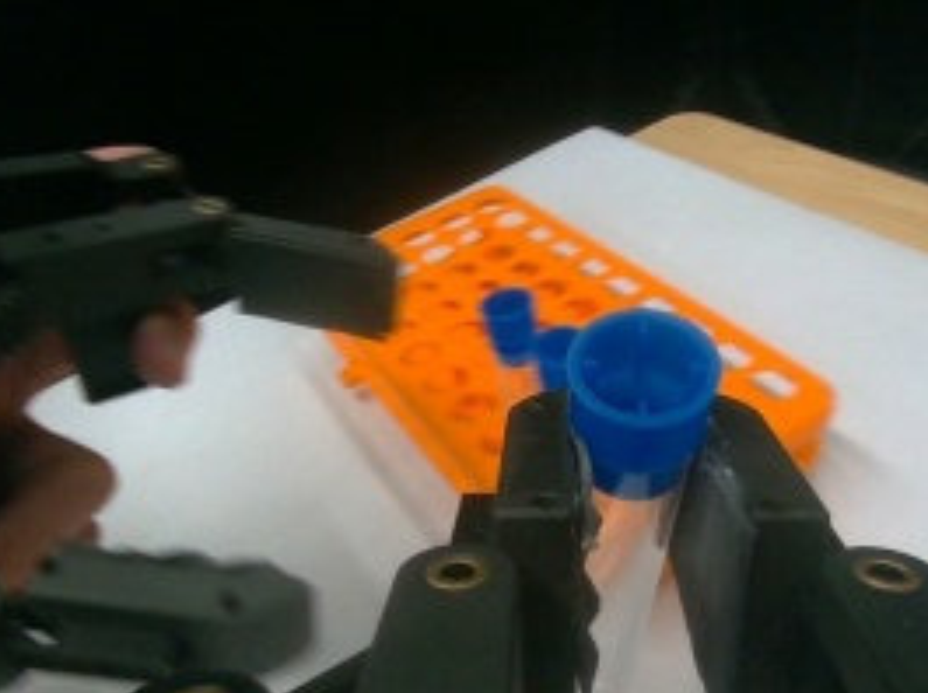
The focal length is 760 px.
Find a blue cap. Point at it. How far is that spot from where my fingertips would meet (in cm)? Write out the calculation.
Where the fingertips would meet: at (612, 460), depth ≈ 11.2 cm
Blue cap: at (642, 355), depth ≈ 7.9 cm
Forward = object depth - fingertip depth = 7.9 - 11.2 = -3.3 cm
Right of the fingertips ≈ 0.1 cm
Down from the fingertips ≈ -1.3 cm
Distance = sqrt(forward^2 + right^2 + down^2) = sqrt((-3.3)^2 + 0.1^2 + (-1.3)^2) = 3.5 cm
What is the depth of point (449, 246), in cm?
39.0
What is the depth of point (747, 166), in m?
0.537
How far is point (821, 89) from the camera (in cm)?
144.5
